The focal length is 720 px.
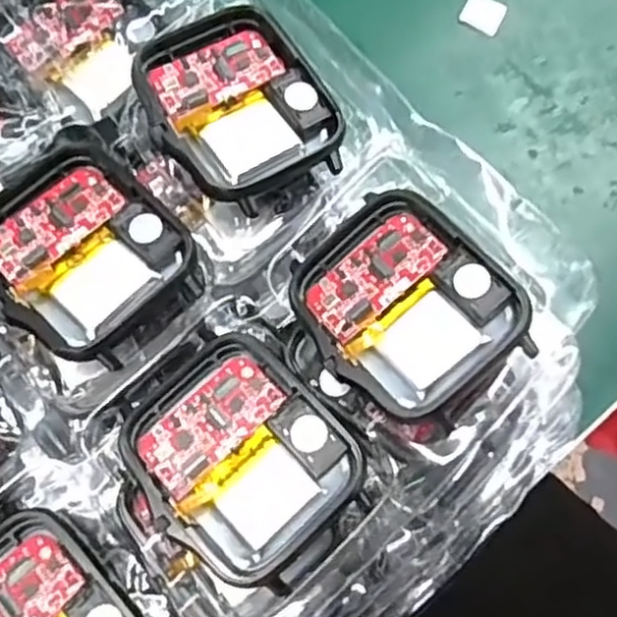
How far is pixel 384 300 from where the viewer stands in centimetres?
15.3

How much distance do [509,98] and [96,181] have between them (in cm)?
18.1

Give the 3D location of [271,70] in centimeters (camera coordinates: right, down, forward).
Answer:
(-0.9, -5.5, 16.7)

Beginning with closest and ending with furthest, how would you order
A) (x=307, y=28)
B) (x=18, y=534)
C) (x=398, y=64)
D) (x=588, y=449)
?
(x=18, y=534), (x=307, y=28), (x=398, y=64), (x=588, y=449)

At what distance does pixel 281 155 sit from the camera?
6.37 inches

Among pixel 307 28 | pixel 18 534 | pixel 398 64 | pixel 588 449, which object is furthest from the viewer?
pixel 588 449

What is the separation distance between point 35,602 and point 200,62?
0.119 meters

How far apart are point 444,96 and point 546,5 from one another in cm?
6.4

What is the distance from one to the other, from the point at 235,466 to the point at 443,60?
20.1cm

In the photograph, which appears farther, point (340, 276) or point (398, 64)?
point (398, 64)

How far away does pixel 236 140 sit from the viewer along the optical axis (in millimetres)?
162

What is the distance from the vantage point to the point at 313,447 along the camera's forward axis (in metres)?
0.146

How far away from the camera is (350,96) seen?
16.7cm

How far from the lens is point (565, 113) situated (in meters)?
0.282

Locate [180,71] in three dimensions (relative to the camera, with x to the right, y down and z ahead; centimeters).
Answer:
(-2.9, -5.4, 16.3)

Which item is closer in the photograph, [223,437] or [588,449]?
[223,437]

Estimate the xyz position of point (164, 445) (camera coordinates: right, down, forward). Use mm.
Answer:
(-30, 28, 149)

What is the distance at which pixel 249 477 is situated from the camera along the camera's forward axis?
147 millimetres

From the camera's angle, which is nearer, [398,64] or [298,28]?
[298,28]

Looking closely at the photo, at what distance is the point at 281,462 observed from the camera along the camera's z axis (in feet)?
0.487

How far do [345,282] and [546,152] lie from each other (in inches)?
6.14

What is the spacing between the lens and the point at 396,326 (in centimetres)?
15.5

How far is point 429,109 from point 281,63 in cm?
12.5
